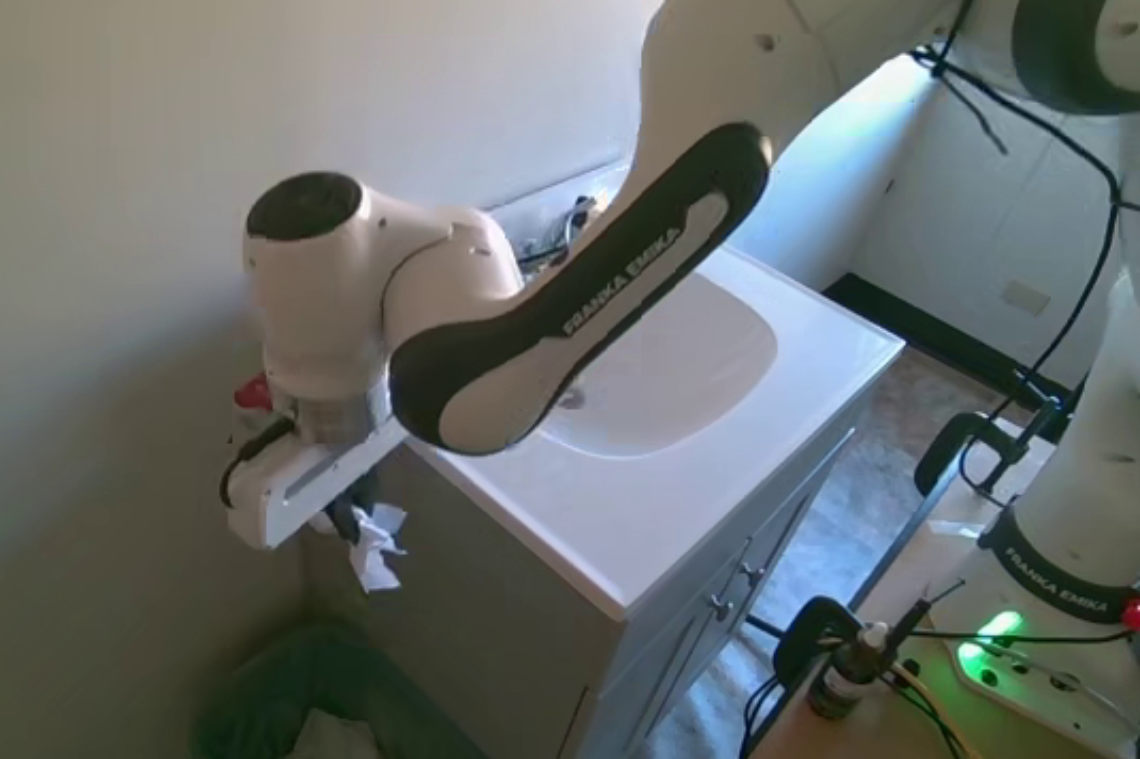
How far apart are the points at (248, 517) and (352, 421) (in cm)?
10.4
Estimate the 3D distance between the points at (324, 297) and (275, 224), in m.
0.050
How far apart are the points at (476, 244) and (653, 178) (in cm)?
13.3
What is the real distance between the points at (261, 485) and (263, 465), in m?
0.014
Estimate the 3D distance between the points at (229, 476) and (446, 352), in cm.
20.2
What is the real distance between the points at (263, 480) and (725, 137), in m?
0.370
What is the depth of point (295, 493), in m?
0.613
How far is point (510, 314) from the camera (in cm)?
46.3
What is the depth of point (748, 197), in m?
0.448
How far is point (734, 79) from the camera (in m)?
0.432
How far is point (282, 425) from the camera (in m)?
0.586
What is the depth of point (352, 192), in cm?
49.9
